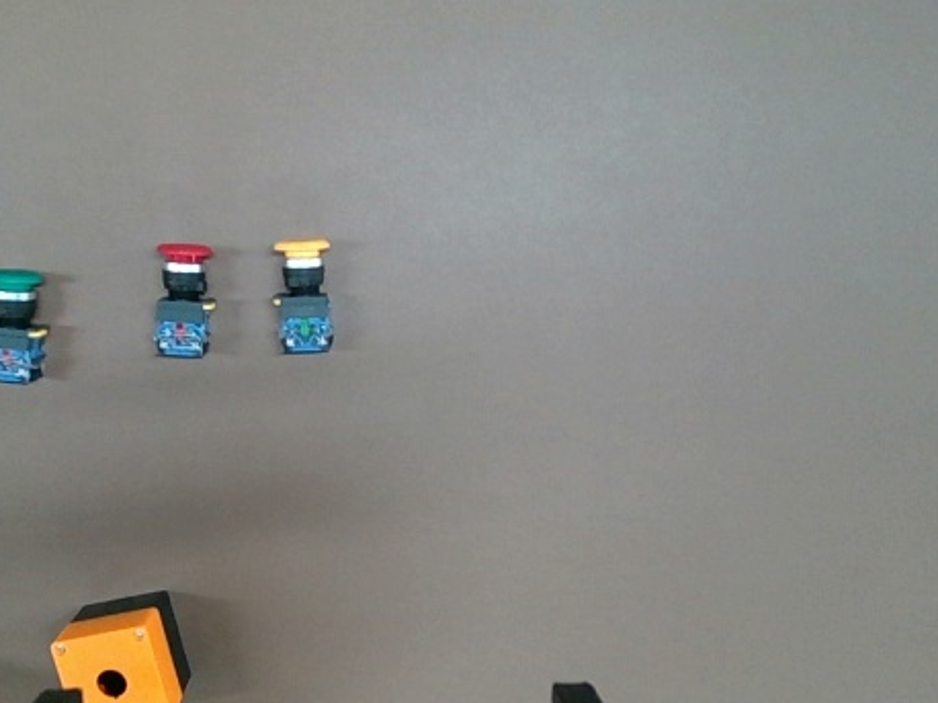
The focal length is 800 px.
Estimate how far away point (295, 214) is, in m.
0.562
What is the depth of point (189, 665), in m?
0.629
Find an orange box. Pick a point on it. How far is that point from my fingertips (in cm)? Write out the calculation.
Where the fingertips would meet: at (319, 699), depth ≈ 16.4 cm
Orange box: at (117, 652), depth ≈ 55.9 cm
Forward = object depth - fingertip depth = 55.9 - 16.4 = 39.5 cm
Right of the fingertips ≈ -16.9 cm
Down from the fingertips ≈ 11.1 cm
Total distance = √(forward² + right² + down²) = √(39.5² + (-16.9)² + 11.1²) = 44.4 cm
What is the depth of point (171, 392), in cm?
58.8
